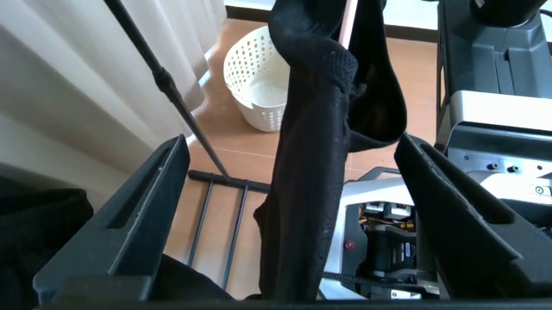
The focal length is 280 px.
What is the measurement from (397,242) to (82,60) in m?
1.084

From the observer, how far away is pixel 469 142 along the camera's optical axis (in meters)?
0.393

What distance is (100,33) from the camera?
0.689 m

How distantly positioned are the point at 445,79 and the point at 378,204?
74.6 centimetres

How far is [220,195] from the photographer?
131.5cm

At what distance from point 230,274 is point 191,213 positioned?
33.0 centimetres

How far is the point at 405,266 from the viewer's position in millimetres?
905

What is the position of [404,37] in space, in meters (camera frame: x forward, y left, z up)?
(1.587, -0.751, 0.682)

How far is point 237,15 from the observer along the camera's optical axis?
5.531 ft

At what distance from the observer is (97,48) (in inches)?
27.50

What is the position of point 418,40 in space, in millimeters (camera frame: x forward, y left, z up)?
(1575, -830, 663)

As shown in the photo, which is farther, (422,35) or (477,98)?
(422,35)

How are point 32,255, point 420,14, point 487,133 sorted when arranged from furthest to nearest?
point 420,14
point 487,133
point 32,255

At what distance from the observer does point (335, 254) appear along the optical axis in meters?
0.923

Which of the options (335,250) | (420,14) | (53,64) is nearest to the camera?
(53,64)

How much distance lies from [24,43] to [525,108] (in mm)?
818

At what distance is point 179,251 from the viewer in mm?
1240

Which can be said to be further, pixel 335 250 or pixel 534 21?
pixel 335 250

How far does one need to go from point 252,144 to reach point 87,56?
81.7 cm

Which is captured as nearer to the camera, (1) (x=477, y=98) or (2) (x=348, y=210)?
(1) (x=477, y=98)

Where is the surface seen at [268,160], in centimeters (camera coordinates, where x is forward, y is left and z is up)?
(134.6, 2.4, -2.4)

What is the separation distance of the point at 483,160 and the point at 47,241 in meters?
0.522

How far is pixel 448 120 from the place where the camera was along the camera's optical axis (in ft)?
1.321
